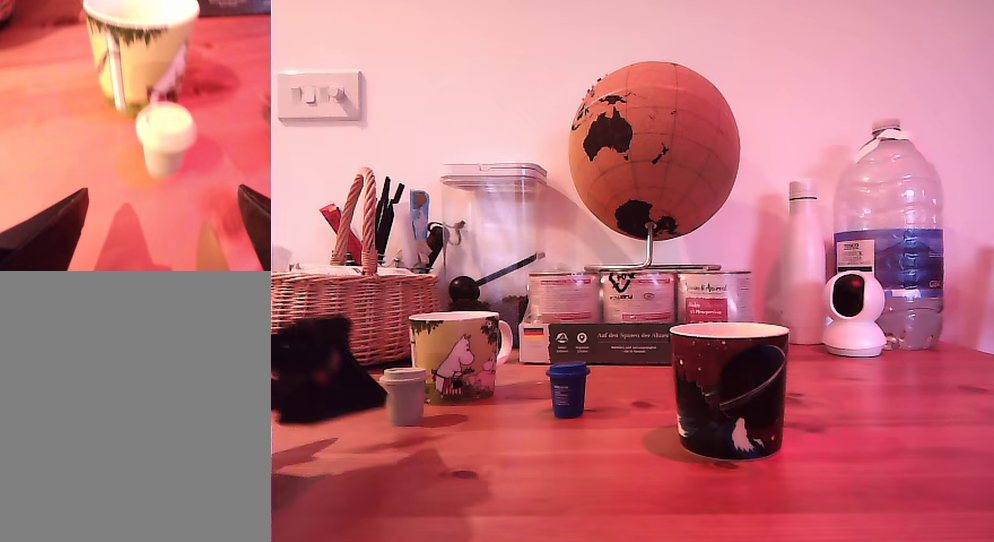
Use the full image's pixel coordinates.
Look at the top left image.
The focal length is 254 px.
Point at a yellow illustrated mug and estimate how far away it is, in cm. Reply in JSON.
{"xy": [141, 48], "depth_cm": 16.6}
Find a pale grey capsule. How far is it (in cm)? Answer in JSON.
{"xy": [166, 137], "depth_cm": 14.4}
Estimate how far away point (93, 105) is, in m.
0.226
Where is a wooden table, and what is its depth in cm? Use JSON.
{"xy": [37, 141], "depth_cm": 19.3}
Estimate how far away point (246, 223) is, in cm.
11.6
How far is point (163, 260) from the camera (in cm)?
13.7
